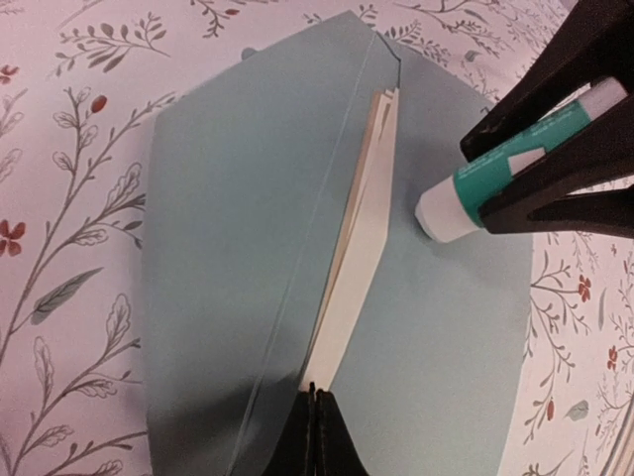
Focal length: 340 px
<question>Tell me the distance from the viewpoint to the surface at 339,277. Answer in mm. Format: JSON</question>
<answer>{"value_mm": 111}</answer>
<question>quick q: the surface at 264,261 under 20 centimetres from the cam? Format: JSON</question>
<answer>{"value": true}</answer>
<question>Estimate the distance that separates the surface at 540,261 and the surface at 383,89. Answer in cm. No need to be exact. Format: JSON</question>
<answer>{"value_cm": 12}</answer>
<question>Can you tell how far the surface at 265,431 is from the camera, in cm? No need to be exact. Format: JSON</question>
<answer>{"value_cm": 9}</answer>
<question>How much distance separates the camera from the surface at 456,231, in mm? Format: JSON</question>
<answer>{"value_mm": 112}</answer>
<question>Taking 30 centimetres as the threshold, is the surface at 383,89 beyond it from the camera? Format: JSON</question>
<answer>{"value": false}</answer>
